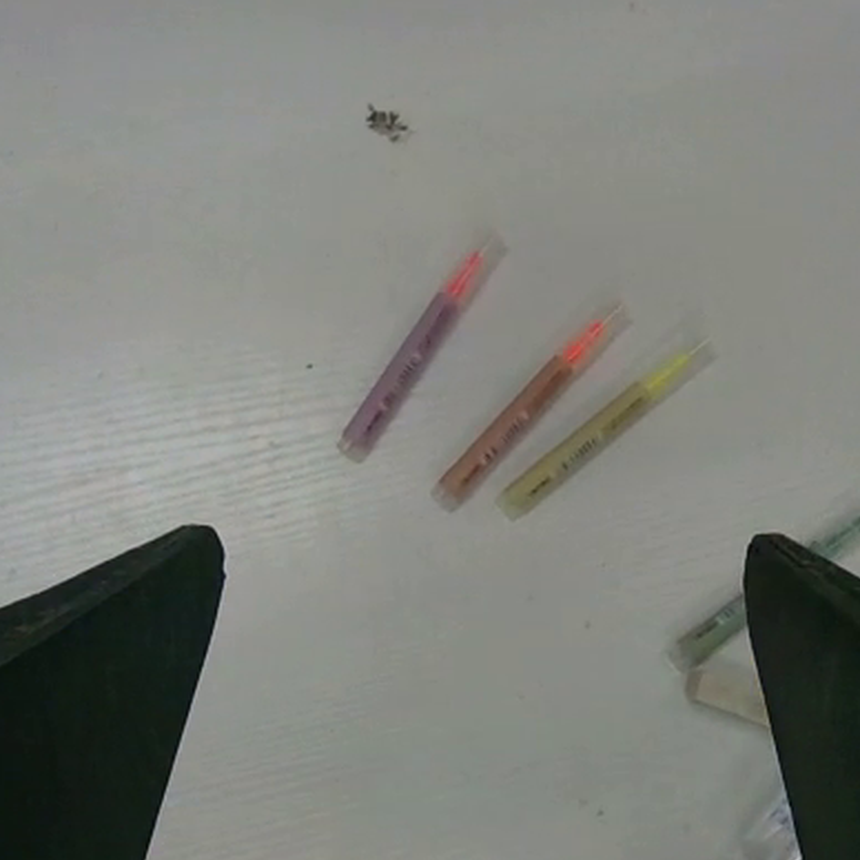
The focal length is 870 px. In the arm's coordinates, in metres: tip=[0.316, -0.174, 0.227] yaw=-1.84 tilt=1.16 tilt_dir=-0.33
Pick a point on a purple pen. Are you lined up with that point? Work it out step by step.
Purple pen: at (413, 357)
Going straight down, the gripper lands at: (432, 632)
Error right in the picture ≈ -0.012 m
Error up in the picture ≈ 0.114 m
Picture right, in the arm's axes = (cos(yaw), sin(yaw)) = (cos(-1.84), sin(-1.84)) = (-0.266, -0.964)
Picture up, in the arm's axes = (-sin(yaw), cos(yaw)) = (0.964, -0.266)
Move = error right × picture right + error up × picture up = -0.012 × (-0.266, -0.964) + 0.114 × (0.964, -0.266) = (0.113, -0.019) m
Goal = tip + move = (0.316, -0.174) + (0.113, -0.019) = (0.429, -0.193) m
Length of the move = √(0.113² + (-0.019)²) = 0.115 m
Lined up (within 0.02 m)? 0.115 ≥ 0.02, so no
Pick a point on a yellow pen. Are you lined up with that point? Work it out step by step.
Yellow pen: at (654, 388)
Going straight down, the gripper lands at: (432, 632)
Error right in the picture ≈ 0.094 m
Error up in the picture ≈ 0.105 m
Picture right, in the arm's axes = (cos(yaw), sin(yaw)) = (cos(-1.84), sin(-1.84)) = (-0.266, -0.964)
Picture up, in the arm's axes = (-sin(yaw), cos(yaw)) = (0.964, -0.266)
Move = error right × picture right + error up × picture up = 0.094 × (-0.266, -0.964) + 0.105 × (0.964, -0.266) = (0.076, -0.119) m
Goal = tip + move = (0.316, -0.174) + (0.076, -0.119) = (0.392, -0.293) m
Length of the move = √(0.076² + (-0.119)²) = 0.141 m
Lined up (within 0.02 m)? 0.141 ≥ 0.02, so no
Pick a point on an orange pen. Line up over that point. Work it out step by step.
Orange pen: at (566, 366)
Going straight down, the gripper lands at: (432, 632)
Error right in the picture ≈ 0.053 m
Error up in the picture ≈ 0.111 m
Picture right, in the arm's axes = (cos(yaw), sin(yaw)) = (cos(-1.84), sin(-1.84)) = (-0.266, -0.964)
Picture up, in the arm's axes = (-sin(yaw), cos(yaw)) = (0.964, -0.266)
Move = error right × picture right + error up × picture up = 0.053 × (-0.266, -0.964) + 0.111 × (0.964, -0.266) = (0.093, -0.081) m
Goal = tip + move = (0.316, -0.174) + (0.093, -0.081) = (0.409, -0.255) m
Length of the move = √(0.093² + (-0.081)²) = 0.123 m
Lined up to begin with (within 0.02 m)? 0.123 ≥ 0.02, so no
